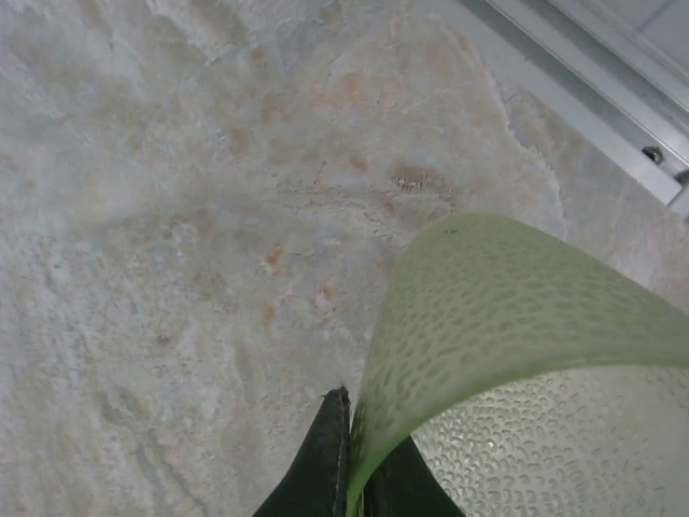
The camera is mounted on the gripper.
I need to know which is nearer the camera, the dimpled light-green cup located at [517, 324] or point [617, 165]. -> The dimpled light-green cup located at [517, 324]
How far apart, point to point, are the dimpled light-green cup located at [517, 324] and point [29, 443]? -> 0.231 m
At what distance from the camera does point [154, 420] appear? -> 0.191 m
From the camera, how far is the metal rail located at [603, 120]? -> 0.184 m
How far does the camera sit from point [361, 445]? -> 0.071 m
Now find how far the metal rail located at [603, 120] is from point [617, 165]. -> 0.023 m
Can you estimate how far point [154, 420] is from point [535, 225]? -> 0.190 m
